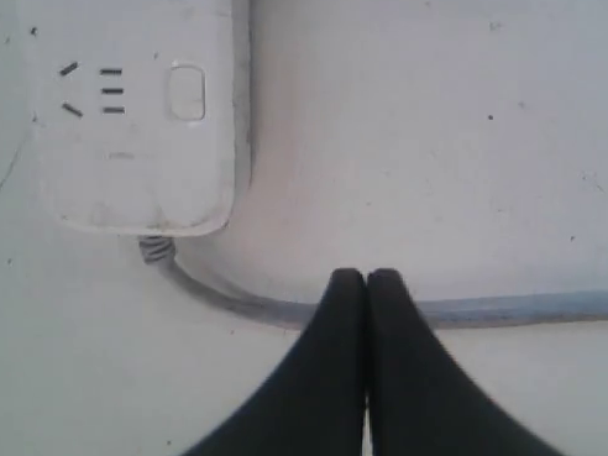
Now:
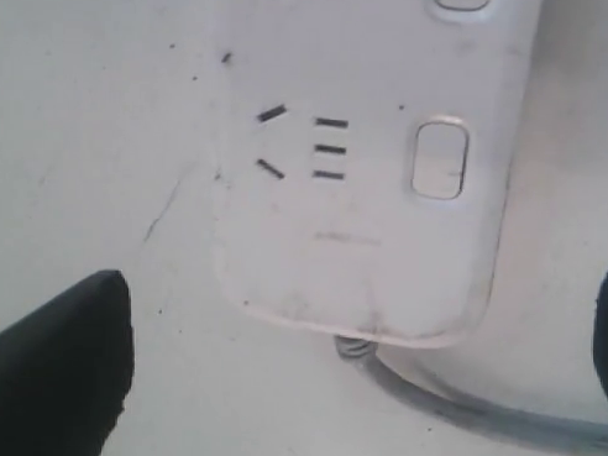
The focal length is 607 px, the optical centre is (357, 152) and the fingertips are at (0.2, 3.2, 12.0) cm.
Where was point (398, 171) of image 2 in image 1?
[160, 102]
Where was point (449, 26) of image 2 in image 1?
out of view
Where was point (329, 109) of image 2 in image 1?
[107, 60]
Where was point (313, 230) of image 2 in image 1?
[106, 153]
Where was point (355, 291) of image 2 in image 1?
[142, 196]
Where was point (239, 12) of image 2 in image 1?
out of view
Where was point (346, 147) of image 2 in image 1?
[123, 88]
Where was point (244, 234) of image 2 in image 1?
[57, 162]
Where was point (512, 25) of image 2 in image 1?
out of view
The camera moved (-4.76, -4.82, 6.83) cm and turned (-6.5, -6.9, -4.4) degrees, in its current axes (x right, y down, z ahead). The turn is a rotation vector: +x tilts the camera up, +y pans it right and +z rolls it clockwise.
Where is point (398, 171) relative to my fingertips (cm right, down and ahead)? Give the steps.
Same point in image 1: (160, 102)
Lens distortion: small
Without the rotation = (160, 102) rotated by (6.5, 6.9, 4.4) degrees = (242, 22)
Disparity in x = 242 - 398 = -156 px
Pixels from centre = 242 - 357 = -115 px
Depth = (focal length · move right - pixels from centre · move ahead) / disparity = (607 · (-4.76) - (-115) · 6.83) / (-156) = (-2889.32 - (-785.45)) / (-156) = -2103.87 / (-156) = 13.5 cm
Right of the camera = (x - centre x) · depth / focal length = (398 - 357) · 13.5 / 607 = 0.9 cm
Down from the camera = (y - centre y) · depth / focal length = (171 - 152) · 13.5 / 607 = 0.4 cm
Offset = (right, down, depth) - fingertips = (0.9, 0.4, 13.5) - (0.2, 3.2, 12.0) = (0.7, -2.8, 1.5) cm
Is that point where the fingertips would close? no
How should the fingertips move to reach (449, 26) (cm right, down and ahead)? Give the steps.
Same point in image 1: out of view, so can't triangulate
Depth ≈ 12.4 cm
Right of the camera = (x - centre x) · depth / focal length = (449 - 357) · 12.4 / 607 = 1.9 cm
Down from the camera = (y - centre y) · depth / focal length = (26 - 152) · 12.4 / 607 = -2.6 cm
Offset = (right, down, depth) - fingertips = (1.9, -2.6, 12.4) - (0.2, 3.2, 12.0) = (1.7, -5.8, 0.4) cm
Is that point where the fingertips would close? no
